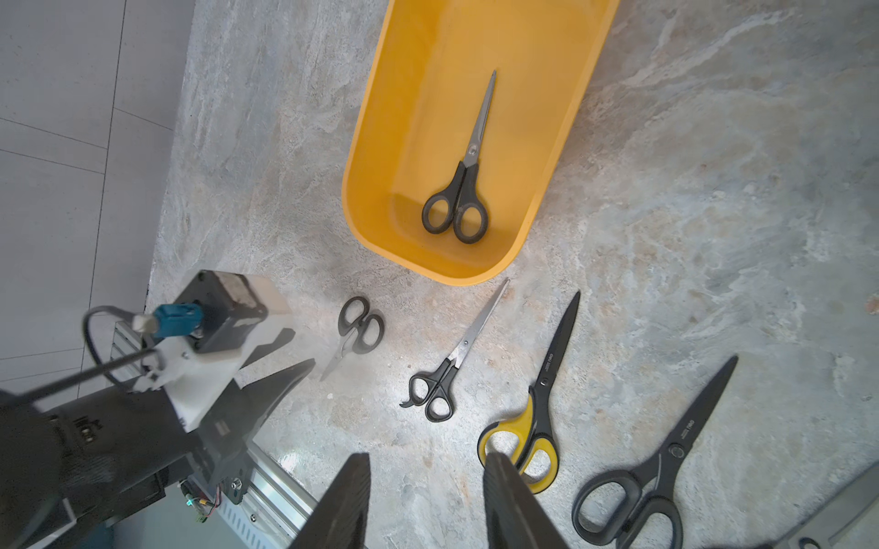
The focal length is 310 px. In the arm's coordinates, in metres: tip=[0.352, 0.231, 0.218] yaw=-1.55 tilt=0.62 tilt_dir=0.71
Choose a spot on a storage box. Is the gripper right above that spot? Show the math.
Storage box: at (524, 118)
Where the gripper would land: (521, 350)
Error right in the image ~ 0.003 m
Error up in the image ~ 0.193 m
Image right, in the arm's axes = (cos(yaw), sin(yaw)) = (cos(-1.55), sin(-1.55)) = (0.021, -1.000)
Image up, in the arm's axes = (-sin(yaw), cos(yaw)) = (1.000, 0.021)
Move = error right * image right + error up * image up = 0.003 * (0.021, -1.000) + 0.193 * (1.000, 0.021) = (0.193, 0.001) m
Target = tip + move = (0.352, 0.231) + (0.193, 0.001) = (0.545, 0.232) m
Length of the move = sqrt(0.193**2 + 0.001**2) = 0.193 m
Lined up (within 0.02 m)? 0.193 >= 0.02, so no
